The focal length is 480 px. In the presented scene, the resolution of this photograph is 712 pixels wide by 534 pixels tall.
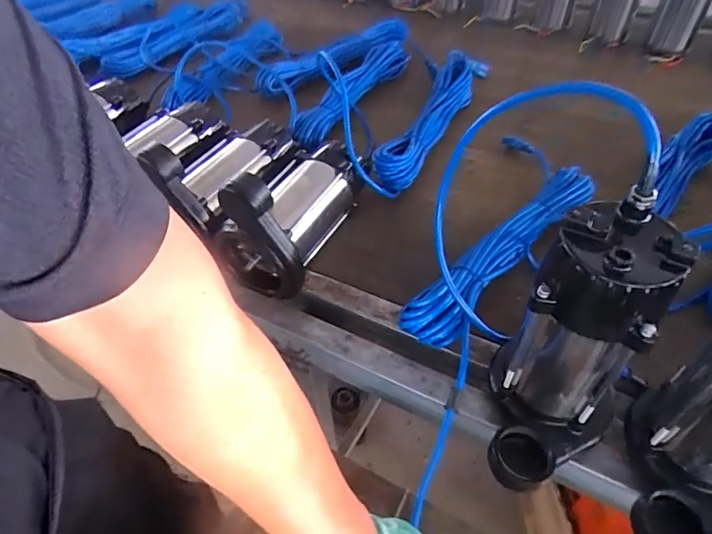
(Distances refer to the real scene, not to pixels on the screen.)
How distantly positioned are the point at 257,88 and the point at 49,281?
2.422ft

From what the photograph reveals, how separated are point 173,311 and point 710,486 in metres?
0.460

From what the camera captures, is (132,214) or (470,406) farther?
(470,406)

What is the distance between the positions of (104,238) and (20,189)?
38 millimetres

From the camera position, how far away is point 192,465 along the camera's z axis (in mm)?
279

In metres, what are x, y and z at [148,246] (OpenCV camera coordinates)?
(-0.097, -0.010, 0.223)

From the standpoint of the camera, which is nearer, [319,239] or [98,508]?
[98,508]

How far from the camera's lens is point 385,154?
70.3 centimetres

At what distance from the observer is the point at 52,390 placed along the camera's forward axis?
479mm

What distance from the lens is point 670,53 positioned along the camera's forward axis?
966mm

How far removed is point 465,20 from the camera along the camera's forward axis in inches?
46.51

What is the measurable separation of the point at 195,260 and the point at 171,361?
2.04 inches

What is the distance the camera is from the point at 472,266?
1.891 ft

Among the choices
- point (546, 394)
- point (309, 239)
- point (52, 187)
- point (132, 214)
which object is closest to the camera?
point (52, 187)

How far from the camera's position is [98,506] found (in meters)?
0.485

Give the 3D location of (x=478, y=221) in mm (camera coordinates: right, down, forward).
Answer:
(193, -72, 757)

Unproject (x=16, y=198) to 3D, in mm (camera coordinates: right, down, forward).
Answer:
(-128, -26, 181)

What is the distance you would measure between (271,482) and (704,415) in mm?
357

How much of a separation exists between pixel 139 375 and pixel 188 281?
6.0 centimetres

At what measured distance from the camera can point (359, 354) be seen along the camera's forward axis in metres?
0.547

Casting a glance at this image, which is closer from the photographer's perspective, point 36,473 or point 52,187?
point 52,187

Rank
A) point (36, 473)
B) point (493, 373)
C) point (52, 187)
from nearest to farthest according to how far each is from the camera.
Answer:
point (52, 187), point (36, 473), point (493, 373)

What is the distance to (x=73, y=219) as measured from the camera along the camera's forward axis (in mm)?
201
